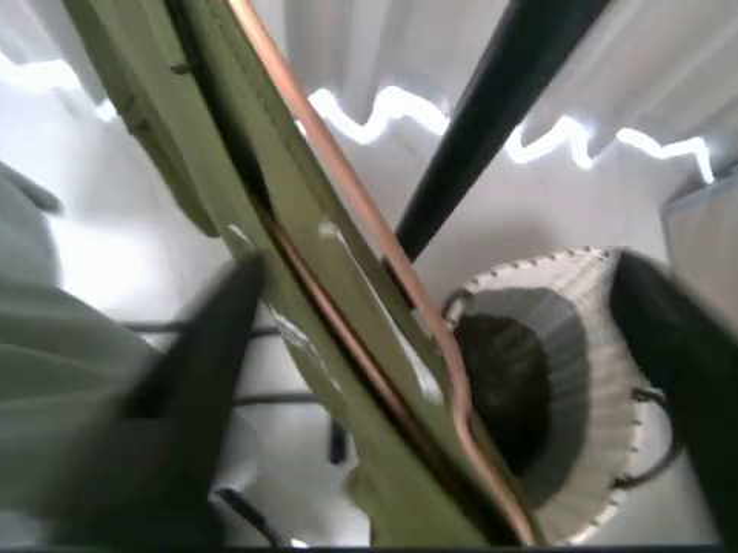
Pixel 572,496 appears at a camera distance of 725 millimetres.
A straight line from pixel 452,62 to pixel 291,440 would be 882 millimetres long.
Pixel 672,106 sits 1170 millimetres from the camera.
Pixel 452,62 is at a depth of 1051 millimetres.
